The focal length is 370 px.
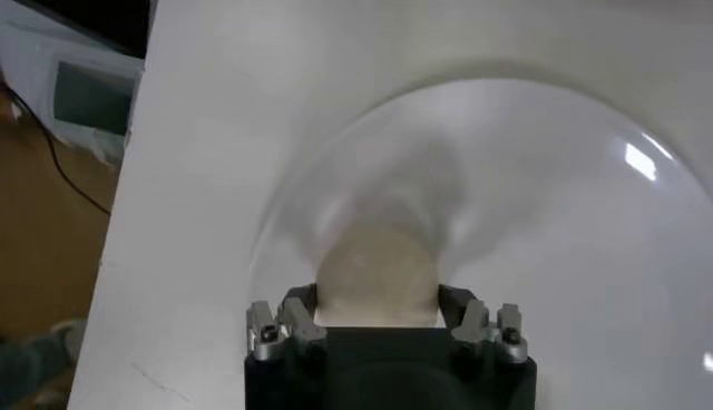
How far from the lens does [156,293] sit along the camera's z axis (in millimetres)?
254

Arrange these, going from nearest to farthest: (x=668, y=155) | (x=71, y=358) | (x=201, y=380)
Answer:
(x=668, y=155) → (x=201, y=380) → (x=71, y=358)

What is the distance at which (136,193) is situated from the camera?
255 mm

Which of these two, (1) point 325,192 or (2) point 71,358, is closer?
(1) point 325,192

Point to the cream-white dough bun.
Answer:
(377, 275)

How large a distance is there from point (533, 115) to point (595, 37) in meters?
0.081

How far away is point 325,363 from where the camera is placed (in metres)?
0.142

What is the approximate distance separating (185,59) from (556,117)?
0.831ft

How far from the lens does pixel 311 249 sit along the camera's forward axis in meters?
0.244

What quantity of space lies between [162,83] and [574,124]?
0.279 meters

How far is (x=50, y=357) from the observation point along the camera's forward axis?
866mm

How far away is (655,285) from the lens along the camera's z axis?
0.797ft

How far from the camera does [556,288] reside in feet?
0.817

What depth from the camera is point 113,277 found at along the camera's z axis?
25.4 centimetres

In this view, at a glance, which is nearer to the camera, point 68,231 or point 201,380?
point 201,380

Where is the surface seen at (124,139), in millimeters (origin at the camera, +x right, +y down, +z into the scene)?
(-509, -144, 779)

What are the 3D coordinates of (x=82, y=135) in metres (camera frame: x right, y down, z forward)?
(-0.599, -0.154, 0.780)

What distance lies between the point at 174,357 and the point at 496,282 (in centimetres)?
23.0
